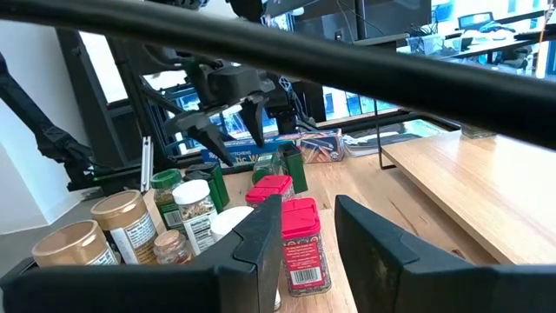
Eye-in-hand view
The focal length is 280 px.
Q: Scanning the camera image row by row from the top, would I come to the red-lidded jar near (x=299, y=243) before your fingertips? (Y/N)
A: N
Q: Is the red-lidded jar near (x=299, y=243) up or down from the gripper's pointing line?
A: down
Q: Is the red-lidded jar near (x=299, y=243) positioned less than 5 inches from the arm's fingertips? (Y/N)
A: N
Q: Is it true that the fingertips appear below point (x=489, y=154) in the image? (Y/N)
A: Y
